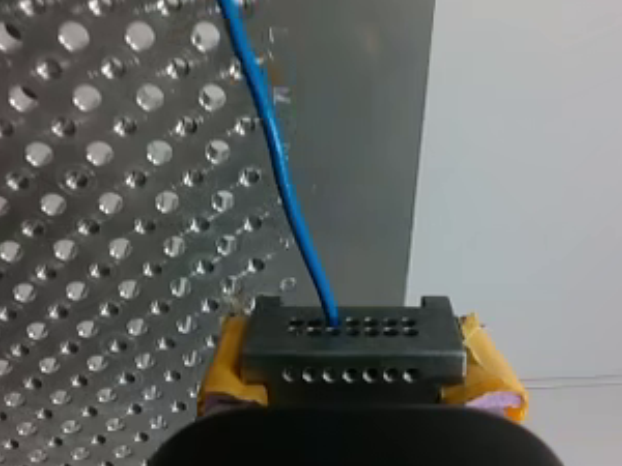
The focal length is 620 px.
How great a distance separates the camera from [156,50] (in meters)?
0.20

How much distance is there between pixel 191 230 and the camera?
239 mm

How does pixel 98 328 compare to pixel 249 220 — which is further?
pixel 98 328

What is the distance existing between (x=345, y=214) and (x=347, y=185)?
0.50 inches

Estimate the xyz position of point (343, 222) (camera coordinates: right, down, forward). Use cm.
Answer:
(1.2, -0.4, 24.0)

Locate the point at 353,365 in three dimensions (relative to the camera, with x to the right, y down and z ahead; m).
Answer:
(0.008, 0.024, 0.110)

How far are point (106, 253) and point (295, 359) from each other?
0.15 m

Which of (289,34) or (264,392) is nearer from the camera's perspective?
(264,392)

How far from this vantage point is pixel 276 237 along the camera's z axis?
0.24 m

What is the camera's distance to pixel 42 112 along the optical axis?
21.2 cm

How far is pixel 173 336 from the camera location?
268 mm

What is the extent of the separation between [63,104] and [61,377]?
12.8 cm

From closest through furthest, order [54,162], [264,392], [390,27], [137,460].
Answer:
[264,392], [390,27], [54,162], [137,460]

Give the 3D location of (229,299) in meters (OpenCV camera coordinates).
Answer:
(-0.034, 0.027, 0.258)

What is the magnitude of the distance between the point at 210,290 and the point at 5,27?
4.56 inches

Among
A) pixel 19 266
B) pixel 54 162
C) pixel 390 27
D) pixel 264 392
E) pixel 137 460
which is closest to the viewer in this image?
pixel 264 392

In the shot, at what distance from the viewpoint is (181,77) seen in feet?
0.68

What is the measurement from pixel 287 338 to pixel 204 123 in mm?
121

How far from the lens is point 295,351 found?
0.362 feet

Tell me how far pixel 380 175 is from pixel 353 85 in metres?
0.04

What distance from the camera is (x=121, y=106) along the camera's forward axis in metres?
0.21

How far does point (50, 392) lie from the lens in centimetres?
28.3

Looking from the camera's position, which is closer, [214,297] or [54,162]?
[54,162]
